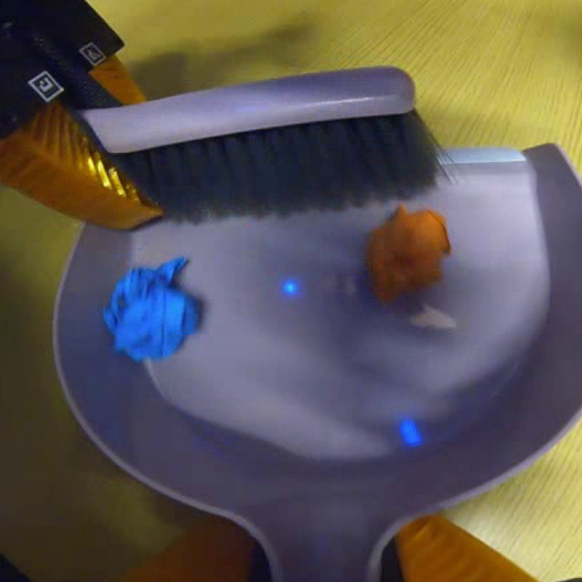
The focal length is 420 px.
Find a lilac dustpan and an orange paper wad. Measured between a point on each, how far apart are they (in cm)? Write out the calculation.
Lilac dustpan: pixel (334, 356), depth ~ 15.4 cm
Orange paper wad: pixel (407, 250), depth ~ 15.0 cm
Gap in the image plane ~ 5.1 cm
Depth gap = 15.4 - 15.0 = 0.4 cm
Total distance = sqrt(gap in the image plane**2 + depth gap**2) = sqrt(5.1**2 + 0.4**2) = 5.1 cm
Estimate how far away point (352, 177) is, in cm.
15.5
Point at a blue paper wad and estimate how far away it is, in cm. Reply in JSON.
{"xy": [150, 310], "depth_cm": 16.0}
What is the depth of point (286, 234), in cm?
17.1
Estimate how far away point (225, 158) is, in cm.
14.5
